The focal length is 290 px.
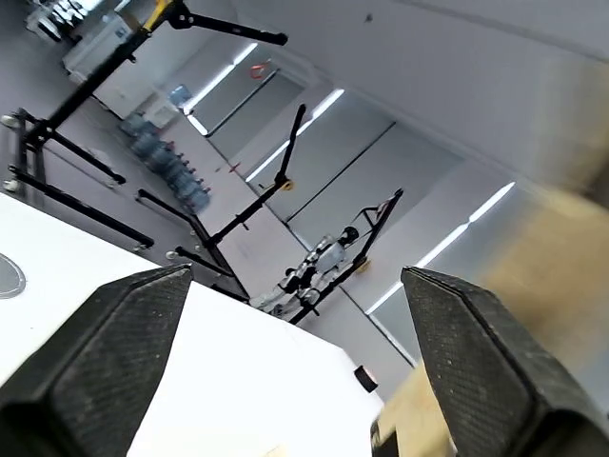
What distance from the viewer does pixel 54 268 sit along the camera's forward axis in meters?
0.302

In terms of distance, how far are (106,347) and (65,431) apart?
1.5 centimetres

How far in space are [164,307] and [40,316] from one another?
0.255m

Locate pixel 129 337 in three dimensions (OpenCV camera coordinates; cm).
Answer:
(-4.0, 2.0, 6.6)

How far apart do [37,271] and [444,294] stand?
364 mm

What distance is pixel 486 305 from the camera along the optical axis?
6.5cm

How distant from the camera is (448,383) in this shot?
0.235ft

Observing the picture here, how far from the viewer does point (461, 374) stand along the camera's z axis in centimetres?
6.6

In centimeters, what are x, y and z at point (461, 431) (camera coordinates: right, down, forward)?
(3.6, 4.1, 6.5)

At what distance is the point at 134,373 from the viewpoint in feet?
0.223

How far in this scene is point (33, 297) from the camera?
0.257m

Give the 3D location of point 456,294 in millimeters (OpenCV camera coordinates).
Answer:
(37, 11, 70)

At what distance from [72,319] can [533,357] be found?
0.091 m

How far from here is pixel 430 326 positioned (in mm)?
82

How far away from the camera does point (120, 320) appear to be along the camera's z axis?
0.063m

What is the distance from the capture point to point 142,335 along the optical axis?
2.79 inches
